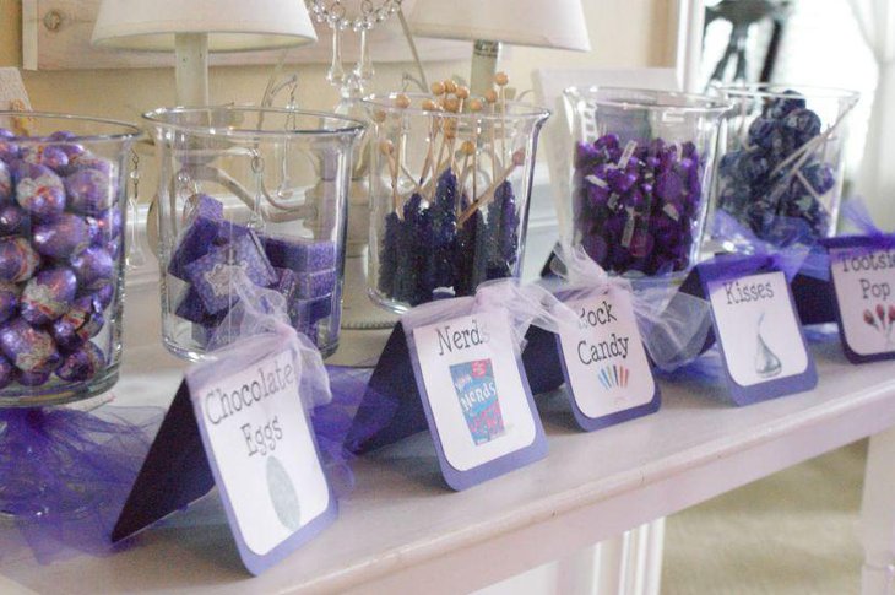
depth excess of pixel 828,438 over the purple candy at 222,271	0.202 m
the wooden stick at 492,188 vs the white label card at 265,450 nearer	the white label card
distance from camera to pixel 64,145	0.912 m
